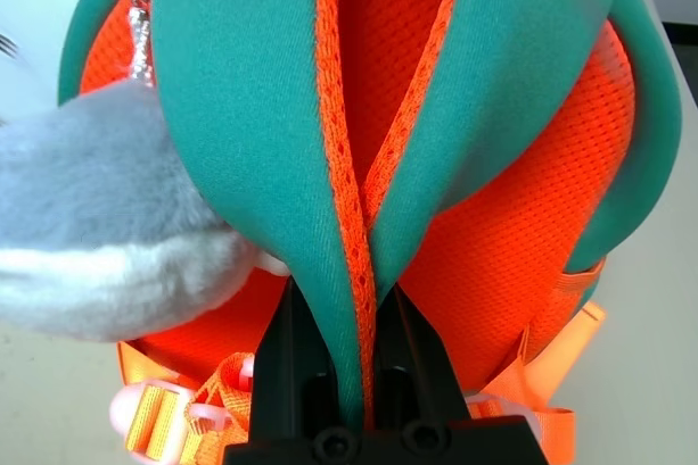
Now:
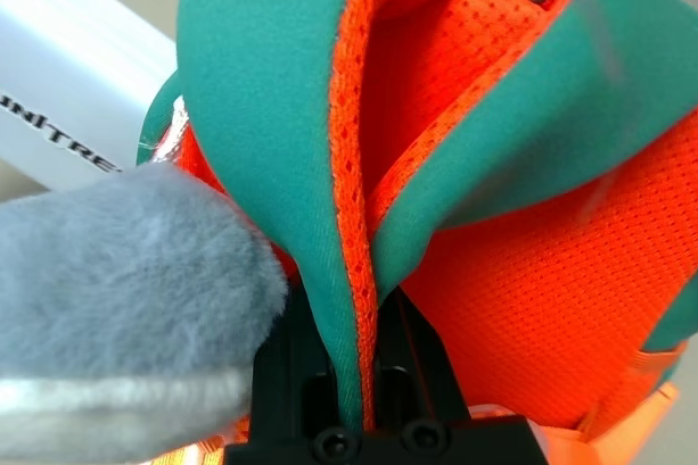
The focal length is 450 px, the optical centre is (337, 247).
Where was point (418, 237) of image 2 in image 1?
moved
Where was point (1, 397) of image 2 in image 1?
out of view
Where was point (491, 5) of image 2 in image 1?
out of view
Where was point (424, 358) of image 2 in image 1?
on the gripper
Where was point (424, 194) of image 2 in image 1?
moved
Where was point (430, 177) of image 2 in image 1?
moved
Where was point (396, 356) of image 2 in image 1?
on the gripper
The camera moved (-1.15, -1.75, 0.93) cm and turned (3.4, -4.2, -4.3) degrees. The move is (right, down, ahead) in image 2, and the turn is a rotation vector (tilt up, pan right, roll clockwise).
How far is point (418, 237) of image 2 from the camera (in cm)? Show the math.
In image 1: it moved, so can't triangulate
Depth by eye ≈ 8.8 cm
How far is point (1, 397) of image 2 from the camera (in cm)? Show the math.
In image 1: out of view, so can't triangulate
Depth by eye ≈ 7.4 cm
